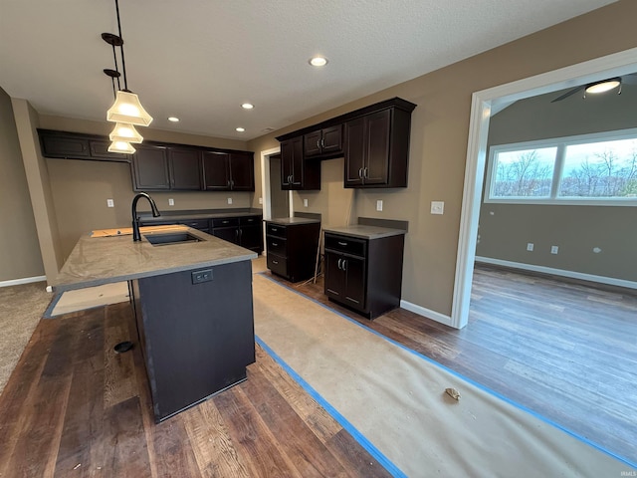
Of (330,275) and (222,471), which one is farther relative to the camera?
(330,275)

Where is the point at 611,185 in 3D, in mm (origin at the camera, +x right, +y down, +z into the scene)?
(4257, -773, 3707)

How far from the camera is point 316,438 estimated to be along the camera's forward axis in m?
1.40

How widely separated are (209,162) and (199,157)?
0.64 feet

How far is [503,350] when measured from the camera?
7.21 feet

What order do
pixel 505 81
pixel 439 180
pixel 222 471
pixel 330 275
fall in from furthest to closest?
pixel 330 275, pixel 439 180, pixel 505 81, pixel 222 471

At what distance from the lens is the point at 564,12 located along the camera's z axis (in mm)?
1697

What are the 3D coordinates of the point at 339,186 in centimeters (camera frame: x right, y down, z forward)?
(31, -76, 370)

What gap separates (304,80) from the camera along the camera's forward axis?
273cm

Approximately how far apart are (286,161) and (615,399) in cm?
411

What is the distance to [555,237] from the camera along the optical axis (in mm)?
4160

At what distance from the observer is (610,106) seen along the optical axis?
361 cm

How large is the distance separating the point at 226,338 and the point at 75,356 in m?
1.48

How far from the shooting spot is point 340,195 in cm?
369

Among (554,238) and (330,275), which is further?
(554,238)

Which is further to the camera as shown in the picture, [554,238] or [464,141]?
[554,238]

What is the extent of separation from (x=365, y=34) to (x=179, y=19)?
1334 millimetres

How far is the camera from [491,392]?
1724 mm

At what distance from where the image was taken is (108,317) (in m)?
2.76

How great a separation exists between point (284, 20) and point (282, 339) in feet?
8.28

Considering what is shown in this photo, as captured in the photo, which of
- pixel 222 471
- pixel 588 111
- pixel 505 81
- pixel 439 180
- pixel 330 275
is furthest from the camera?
pixel 588 111

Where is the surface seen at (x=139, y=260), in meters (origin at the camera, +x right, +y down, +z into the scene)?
(-1.09, 0.13, 1.56)

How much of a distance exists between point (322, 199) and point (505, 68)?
8.38 ft
